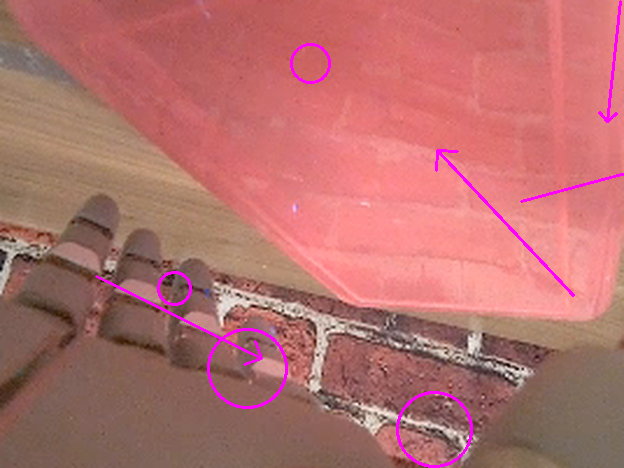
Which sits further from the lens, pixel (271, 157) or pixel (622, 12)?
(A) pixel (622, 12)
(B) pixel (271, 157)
(B) pixel (271, 157)

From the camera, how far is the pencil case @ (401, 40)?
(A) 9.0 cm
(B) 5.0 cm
(A) 9.0 cm

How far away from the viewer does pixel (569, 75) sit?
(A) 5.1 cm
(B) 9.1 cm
(B) 9.1 cm

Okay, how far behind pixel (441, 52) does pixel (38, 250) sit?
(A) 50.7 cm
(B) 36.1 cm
(B) 36.1 cm

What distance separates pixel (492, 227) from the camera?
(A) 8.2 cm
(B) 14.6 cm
(B) 14.6 cm

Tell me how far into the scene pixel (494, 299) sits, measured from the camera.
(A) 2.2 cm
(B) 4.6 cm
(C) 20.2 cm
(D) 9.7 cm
(C) 20.2 cm

